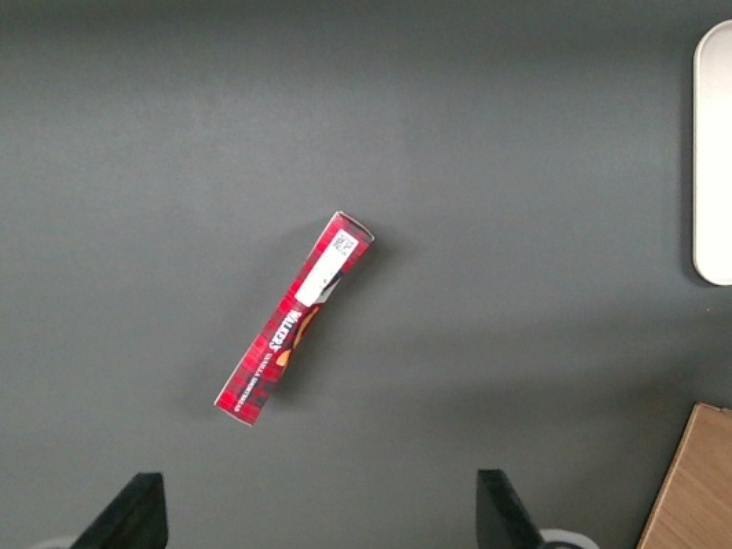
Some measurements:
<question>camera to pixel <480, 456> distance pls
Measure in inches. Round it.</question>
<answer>23 in</answer>
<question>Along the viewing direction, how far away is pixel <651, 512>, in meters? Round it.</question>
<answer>0.59 m</answer>
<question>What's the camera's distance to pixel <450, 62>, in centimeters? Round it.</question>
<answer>54 cm</answer>
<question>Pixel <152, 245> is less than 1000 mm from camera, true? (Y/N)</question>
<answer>Y</answer>
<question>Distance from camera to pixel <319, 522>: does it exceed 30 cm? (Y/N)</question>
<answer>Y</answer>
